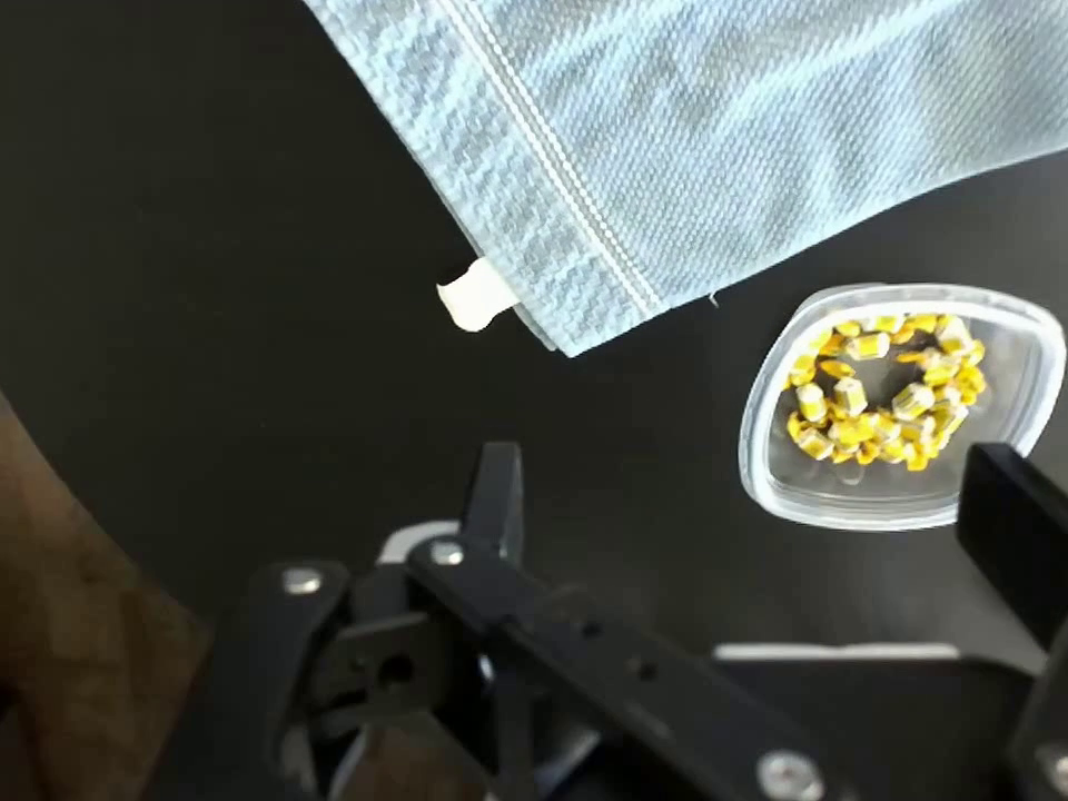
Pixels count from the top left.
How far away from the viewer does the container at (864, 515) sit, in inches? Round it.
22 inches from the camera.
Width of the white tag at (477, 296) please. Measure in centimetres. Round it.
Just about 4 centimetres.
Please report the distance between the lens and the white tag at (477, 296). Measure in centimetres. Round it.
The depth is 47 centimetres.
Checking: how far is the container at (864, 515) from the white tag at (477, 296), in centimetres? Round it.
About 31 centimetres.
